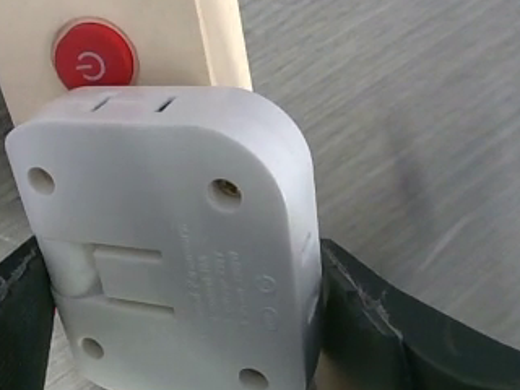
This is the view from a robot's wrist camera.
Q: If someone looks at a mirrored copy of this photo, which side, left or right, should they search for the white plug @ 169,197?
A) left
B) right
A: B) right
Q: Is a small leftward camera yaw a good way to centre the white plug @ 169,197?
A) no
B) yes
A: B) yes
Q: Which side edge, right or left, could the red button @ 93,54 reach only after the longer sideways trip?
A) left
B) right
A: B) right
